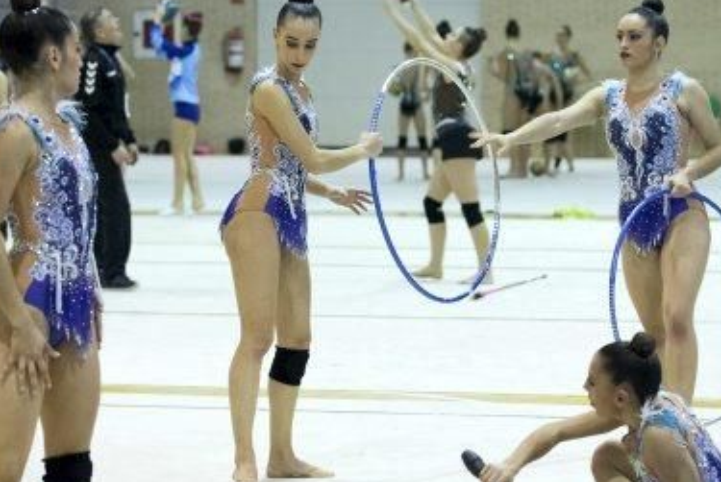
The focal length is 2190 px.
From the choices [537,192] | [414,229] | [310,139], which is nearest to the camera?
[310,139]

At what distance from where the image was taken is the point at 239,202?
9.66 metres

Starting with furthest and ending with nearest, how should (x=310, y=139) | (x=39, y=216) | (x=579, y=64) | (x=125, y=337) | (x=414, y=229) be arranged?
1. (x=579, y=64)
2. (x=414, y=229)
3. (x=125, y=337)
4. (x=310, y=139)
5. (x=39, y=216)

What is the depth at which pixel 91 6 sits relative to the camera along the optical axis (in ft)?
123

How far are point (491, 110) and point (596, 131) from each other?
2018mm

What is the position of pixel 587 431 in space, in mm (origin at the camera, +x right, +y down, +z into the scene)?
(786, 660, 7587)

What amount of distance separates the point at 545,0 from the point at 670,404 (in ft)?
95.8

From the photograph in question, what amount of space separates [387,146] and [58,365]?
1226 inches

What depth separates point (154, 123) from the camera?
38049mm

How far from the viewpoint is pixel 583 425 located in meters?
7.58

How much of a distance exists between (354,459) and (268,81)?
188 cm

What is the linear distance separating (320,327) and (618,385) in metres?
8.00

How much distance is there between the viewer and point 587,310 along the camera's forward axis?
52.5 feet

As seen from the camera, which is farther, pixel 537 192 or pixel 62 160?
pixel 537 192

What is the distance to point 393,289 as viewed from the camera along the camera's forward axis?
17.6 meters

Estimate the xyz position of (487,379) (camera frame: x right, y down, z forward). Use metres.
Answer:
(0.74, 0.80, 12.71)

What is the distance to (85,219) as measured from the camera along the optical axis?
6.96 meters

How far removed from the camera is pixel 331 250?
21.1 meters

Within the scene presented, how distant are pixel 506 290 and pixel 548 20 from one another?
63.5ft

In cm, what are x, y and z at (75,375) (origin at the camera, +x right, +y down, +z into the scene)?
(-89, 42, 690)

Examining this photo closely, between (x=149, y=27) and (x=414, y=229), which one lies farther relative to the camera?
(x=149, y=27)

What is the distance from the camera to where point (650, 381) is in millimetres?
7272

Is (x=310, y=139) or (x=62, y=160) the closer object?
(x=62, y=160)
